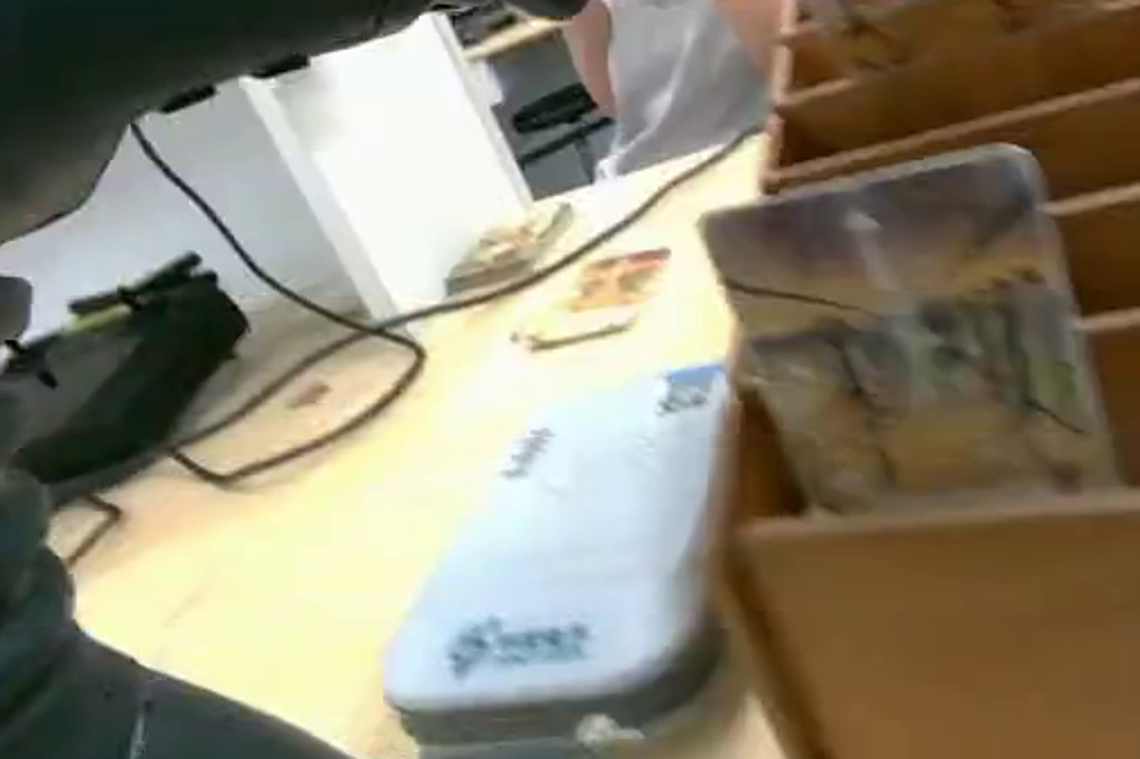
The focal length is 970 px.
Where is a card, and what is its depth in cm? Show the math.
Location: (891, 271)
Opposite edges: (755, 386), (1072, 307)
Apparent span = sqrt((1072 - 755)^2 + (386 - 307)^2) = 327 px
True span: about 5.5 cm
Depth = focal length * true span / apparent span = 970 * 5.5 / 327 = 16.3 cm
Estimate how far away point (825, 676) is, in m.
0.16
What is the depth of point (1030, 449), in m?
0.16
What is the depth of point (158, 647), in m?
0.33
